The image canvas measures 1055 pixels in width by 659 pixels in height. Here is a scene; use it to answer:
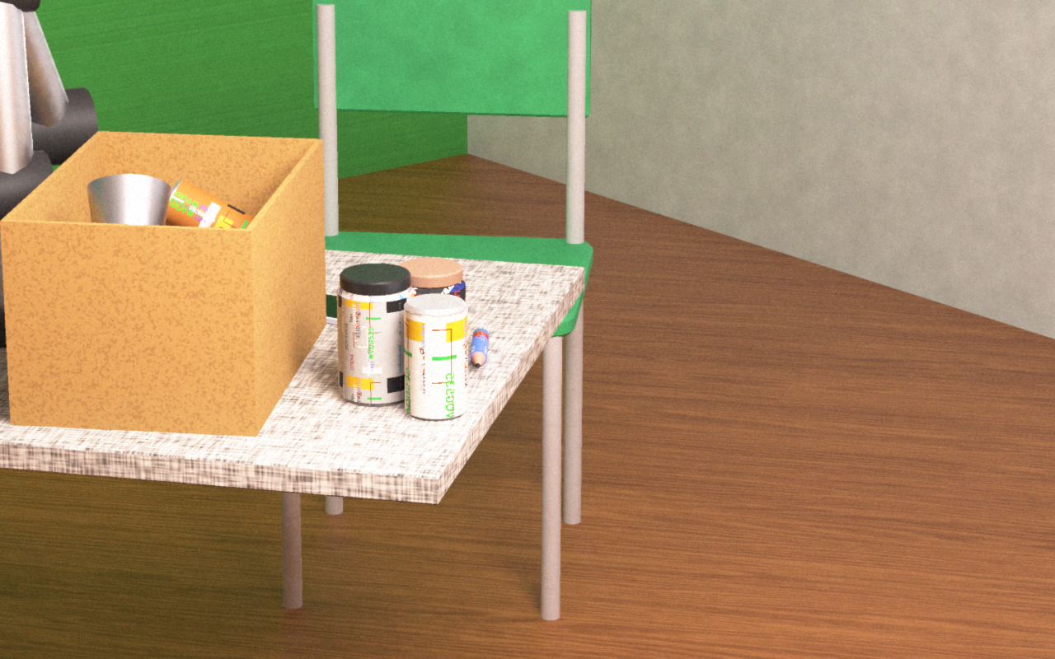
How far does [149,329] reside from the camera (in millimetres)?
3016

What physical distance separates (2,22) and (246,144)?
304 mm

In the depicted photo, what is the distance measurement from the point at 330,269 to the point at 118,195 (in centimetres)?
57.1

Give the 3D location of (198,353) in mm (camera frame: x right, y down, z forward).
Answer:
(-336, 25, 3017)

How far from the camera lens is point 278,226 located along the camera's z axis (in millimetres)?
3105

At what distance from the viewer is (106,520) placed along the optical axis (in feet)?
15.300

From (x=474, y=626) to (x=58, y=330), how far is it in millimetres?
1377

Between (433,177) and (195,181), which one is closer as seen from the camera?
(195,181)

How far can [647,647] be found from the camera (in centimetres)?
420.7

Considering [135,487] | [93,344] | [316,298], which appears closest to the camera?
[93,344]

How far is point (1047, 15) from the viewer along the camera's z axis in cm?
542.7

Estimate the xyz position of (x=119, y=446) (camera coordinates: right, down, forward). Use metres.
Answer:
(-0.415, 0.119, 3.010)

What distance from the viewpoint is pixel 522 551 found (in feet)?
14.918

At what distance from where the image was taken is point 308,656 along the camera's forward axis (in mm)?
4172

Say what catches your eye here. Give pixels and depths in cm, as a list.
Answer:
- marker [479,348]: 325.8 cm

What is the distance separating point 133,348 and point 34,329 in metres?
0.105

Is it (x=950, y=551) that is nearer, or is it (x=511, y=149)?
(x=950, y=551)

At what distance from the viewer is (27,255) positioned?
300.8 centimetres
